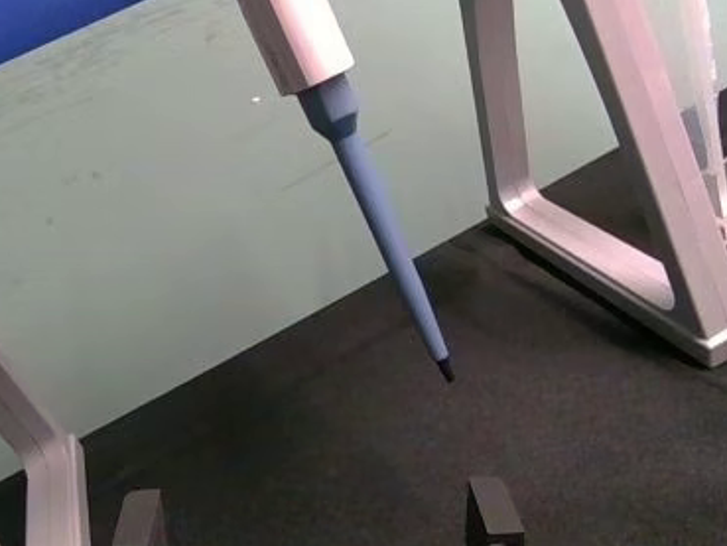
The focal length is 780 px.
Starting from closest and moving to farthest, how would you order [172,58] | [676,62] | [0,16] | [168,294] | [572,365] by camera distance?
[0,16]
[572,365]
[172,58]
[168,294]
[676,62]

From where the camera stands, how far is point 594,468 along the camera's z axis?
0.947 feet

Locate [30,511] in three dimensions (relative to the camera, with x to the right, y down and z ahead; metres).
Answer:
(-0.153, 0.110, 0.353)

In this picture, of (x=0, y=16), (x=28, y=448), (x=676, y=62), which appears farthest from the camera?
(x=676, y=62)

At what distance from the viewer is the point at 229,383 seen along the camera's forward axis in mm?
406

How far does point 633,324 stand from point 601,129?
54.0cm

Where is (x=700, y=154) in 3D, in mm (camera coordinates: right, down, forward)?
(152, -54, 364)

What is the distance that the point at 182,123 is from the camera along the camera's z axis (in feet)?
2.133

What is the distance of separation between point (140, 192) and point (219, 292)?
0.123 meters

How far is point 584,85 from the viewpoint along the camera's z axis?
81.3cm

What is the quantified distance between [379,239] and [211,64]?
448 millimetres

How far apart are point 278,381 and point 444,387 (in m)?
0.088

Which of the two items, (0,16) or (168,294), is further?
(168,294)

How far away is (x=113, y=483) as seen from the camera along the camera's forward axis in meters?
0.365

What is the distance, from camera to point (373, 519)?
0.982 feet

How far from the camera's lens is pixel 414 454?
1.053ft

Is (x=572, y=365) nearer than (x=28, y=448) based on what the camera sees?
Yes

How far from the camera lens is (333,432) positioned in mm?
347

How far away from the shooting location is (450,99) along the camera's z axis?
749 millimetres

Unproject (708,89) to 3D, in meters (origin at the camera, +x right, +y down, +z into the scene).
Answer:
(0.145, -0.078, 0.338)

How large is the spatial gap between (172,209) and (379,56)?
0.768 ft

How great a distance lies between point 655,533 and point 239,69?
1.671 ft

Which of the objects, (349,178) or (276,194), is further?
(276,194)
